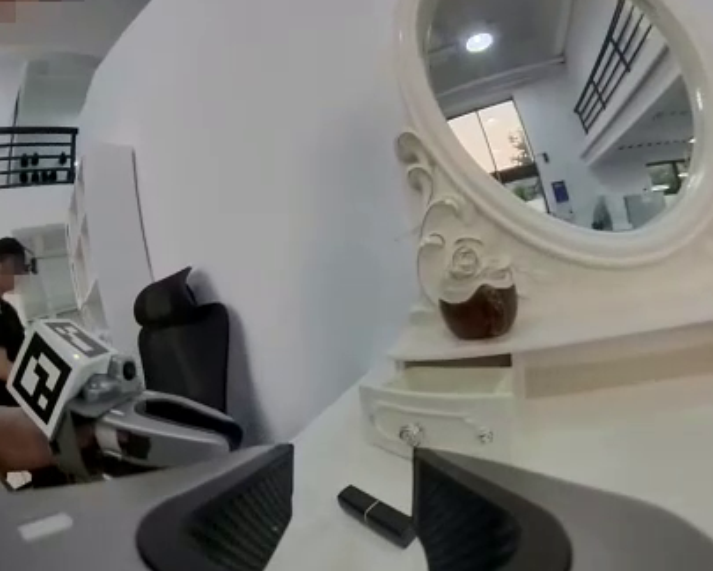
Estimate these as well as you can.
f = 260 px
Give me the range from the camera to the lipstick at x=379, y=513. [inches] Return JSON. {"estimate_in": 6.4}
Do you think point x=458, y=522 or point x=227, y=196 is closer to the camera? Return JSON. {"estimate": "point x=458, y=522"}
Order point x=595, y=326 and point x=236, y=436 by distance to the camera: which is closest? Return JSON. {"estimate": "point x=236, y=436"}
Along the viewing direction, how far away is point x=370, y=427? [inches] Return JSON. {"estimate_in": 11.3}
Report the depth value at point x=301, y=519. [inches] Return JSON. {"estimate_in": 7.4}
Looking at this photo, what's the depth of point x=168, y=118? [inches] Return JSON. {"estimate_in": 34.8}
